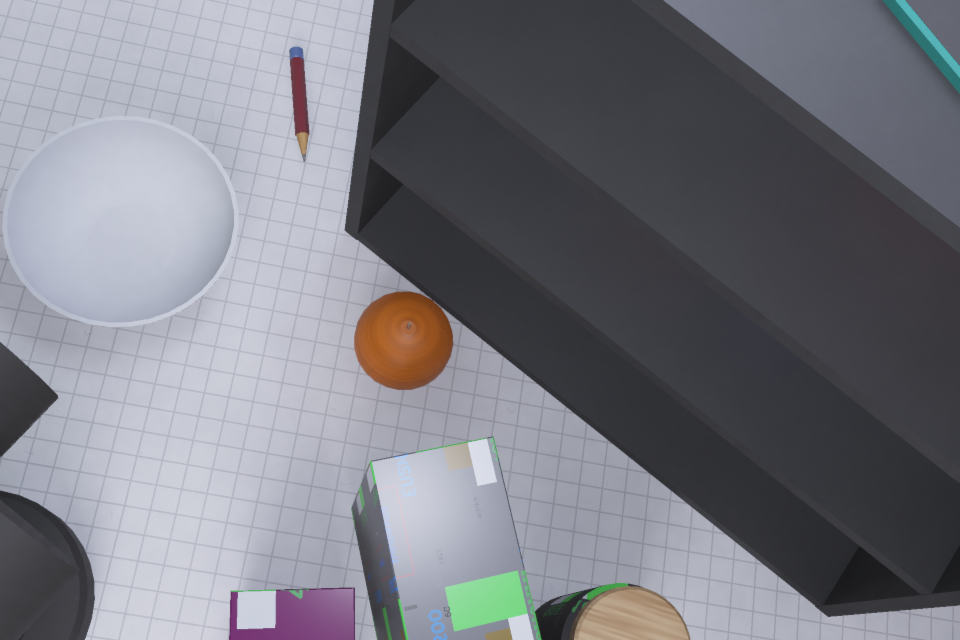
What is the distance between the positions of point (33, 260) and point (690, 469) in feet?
1.564

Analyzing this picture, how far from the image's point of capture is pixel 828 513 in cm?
65.4

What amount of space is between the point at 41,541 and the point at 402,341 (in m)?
0.252

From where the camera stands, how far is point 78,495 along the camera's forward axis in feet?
2.396

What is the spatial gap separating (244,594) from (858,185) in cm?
39.4

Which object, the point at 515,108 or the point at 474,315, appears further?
the point at 474,315

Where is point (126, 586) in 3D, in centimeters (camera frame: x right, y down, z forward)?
(-23.0, 17.3, 71.9)

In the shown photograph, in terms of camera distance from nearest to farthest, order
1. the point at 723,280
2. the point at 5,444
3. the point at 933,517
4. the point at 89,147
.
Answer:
the point at 723,280, the point at 5,444, the point at 933,517, the point at 89,147

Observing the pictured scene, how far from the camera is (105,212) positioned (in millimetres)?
786

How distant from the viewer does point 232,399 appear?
76.6 cm

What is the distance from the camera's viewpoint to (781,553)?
78.5 cm

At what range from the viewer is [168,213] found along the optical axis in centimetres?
79.3

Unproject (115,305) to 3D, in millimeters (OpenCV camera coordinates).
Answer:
(-250, -10, 760)

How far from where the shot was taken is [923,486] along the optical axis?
2.186 feet

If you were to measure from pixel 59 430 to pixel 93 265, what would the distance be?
0.117 metres

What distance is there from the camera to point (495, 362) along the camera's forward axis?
805mm

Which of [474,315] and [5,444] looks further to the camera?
[474,315]
